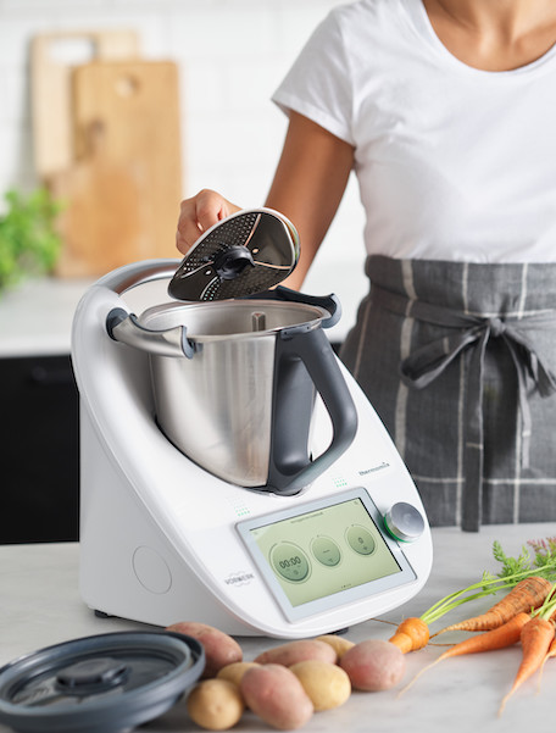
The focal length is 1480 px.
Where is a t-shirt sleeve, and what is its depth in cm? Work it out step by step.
Location: (321, 82)
Opposite edges: (320, 25), (324, 128)
Apparent span = √((324 − 320)² + (128 − 25)²) = 103 px
True span ≈ 13.7 cm
Distance from the camera = focal length × true span ÷ apparent span = 1480 × 13.7 ÷ 103 = 196.9 cm
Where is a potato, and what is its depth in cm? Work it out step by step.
Location: (298, 653)
Opposite edges: (255, 657), (334, 650)
Apparent span = √((334 − 255)² + (657 − 650)²) = 79 px
True span ≈ 6.8 cm
Distance from the camera = focal length × true span ÷ apparent span = 1480 × 6.8 ÷ 79 = 127.4 cm
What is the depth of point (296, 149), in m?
1.978
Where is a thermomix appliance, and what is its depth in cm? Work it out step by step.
Location: (233, 451)
Opposite edges: (153, 261), (313, 634)
Apparent span = √((313 − 153)² + (634 − 261)²) = 406 px
True span ≈ 38.5 cm
Distance from the camera = focal length × true span ÷ apparent span = 1480 × 38.5 ÷ 406 = 140.3 cm
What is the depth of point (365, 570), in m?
1.423
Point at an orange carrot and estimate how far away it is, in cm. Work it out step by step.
Location: (483, 642)
Opposite edges: (400, 692), (529, 620)
Apparent span = √((529 − 400)² + (692 − 620)²) = 148 px
True span ≈ 13.5 cm
Distance from the camera = focal length × true span ÷ apparent span = 1480 × 13.5 ÷ 148 = 135.0 cm
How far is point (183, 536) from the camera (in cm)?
136.0
